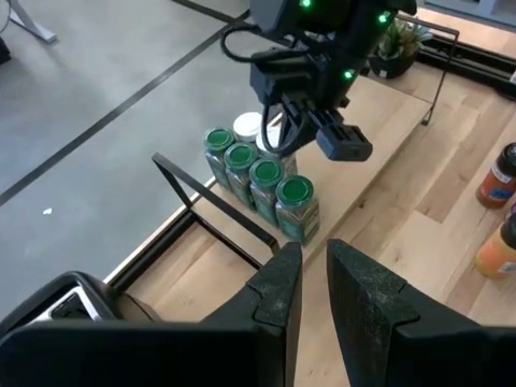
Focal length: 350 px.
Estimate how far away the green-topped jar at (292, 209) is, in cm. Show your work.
Actual size ≈ 5.5 cm
Opposite edges: (275, 211), (318, 208)
Size in the image = √((318 - 275)² + (211 - 208)²) = 43 px
Depth = focal length × actual size / size in the image = 350 × 5.5 / 43 = 44.8 cm
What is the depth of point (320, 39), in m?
0.326
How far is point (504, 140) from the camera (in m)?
0.597
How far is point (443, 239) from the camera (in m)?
0.512
